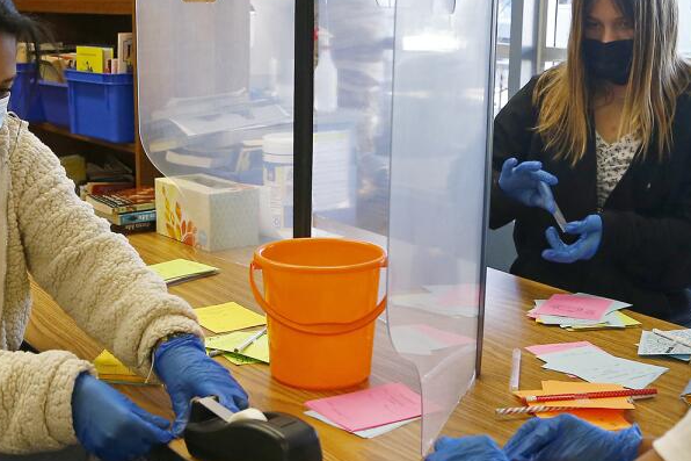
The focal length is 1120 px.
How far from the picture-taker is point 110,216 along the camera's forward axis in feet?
8.75

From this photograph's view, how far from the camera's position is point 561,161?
2396 mm

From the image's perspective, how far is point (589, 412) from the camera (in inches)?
57.9

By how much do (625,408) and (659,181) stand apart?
93cm

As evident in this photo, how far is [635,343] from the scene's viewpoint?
69.9 inches

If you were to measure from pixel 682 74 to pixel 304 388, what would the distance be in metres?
1.21

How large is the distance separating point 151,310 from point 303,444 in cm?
45

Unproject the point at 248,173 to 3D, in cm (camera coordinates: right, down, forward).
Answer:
(-23, -13, 262)

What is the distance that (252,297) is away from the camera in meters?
2.02

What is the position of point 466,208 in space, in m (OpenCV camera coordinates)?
(0.16, -0.03, 1.48)

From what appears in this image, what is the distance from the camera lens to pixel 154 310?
62.7 inches

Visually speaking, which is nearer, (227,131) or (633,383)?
(633,383)

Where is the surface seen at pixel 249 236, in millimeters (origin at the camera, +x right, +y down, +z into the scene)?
(-210, 14, 2455)

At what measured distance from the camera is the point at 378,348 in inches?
68.5

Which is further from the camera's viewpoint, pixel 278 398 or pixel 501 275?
pixel 501 275

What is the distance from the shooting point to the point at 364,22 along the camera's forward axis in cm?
231

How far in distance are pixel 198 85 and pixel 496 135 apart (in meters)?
0.74

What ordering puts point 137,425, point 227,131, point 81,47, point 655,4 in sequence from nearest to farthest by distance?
point 137,425, point 655,4, point 227,131, point 81,47

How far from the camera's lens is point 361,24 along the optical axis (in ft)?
7.59

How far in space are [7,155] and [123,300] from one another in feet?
0.99

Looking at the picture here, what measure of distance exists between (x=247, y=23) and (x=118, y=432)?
5.08ft

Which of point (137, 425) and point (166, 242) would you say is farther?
point (166, 242)

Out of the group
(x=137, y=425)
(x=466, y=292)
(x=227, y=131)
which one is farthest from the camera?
(x=227, y=131)
